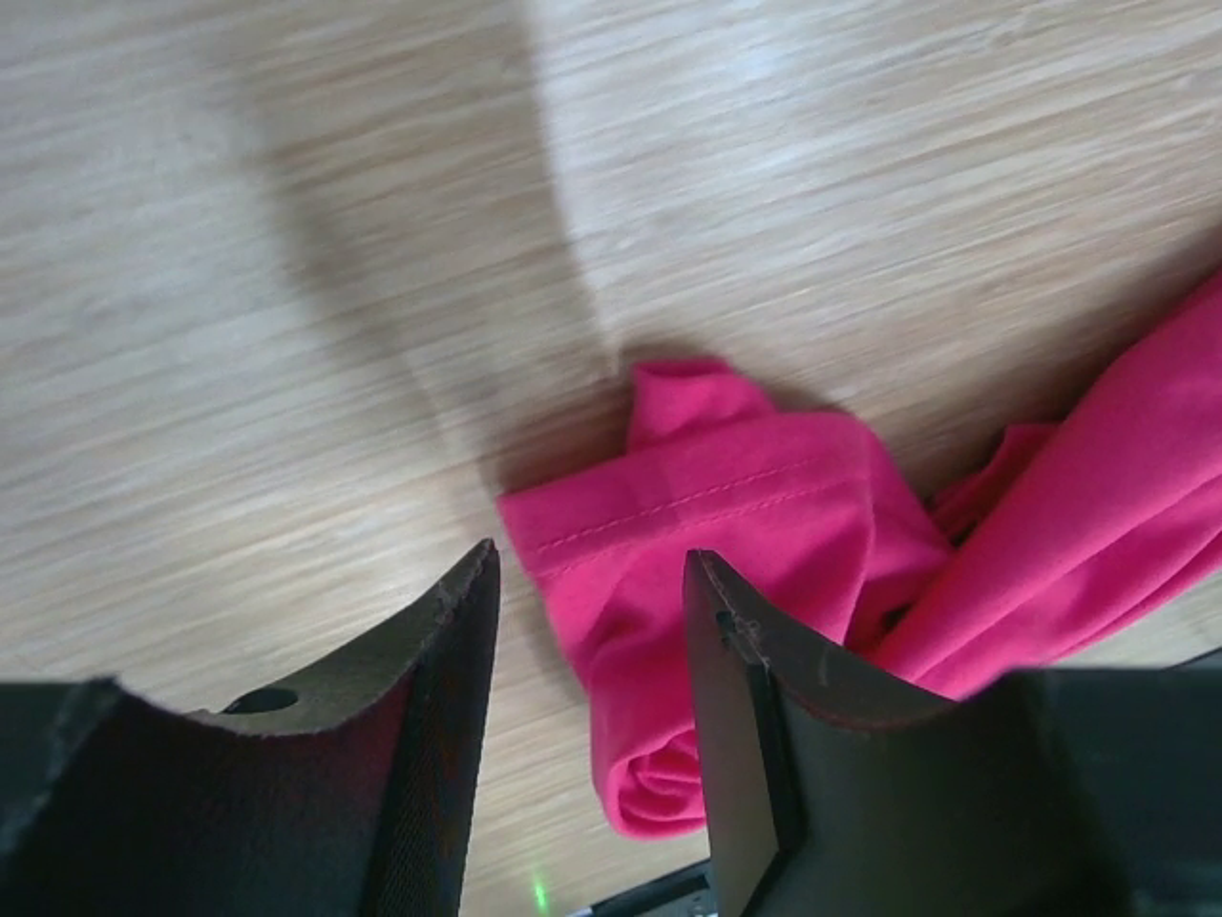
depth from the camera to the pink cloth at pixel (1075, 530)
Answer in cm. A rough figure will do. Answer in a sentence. The range from the camera to the pink cloth at pixel (1075, 530) is 19 cm.
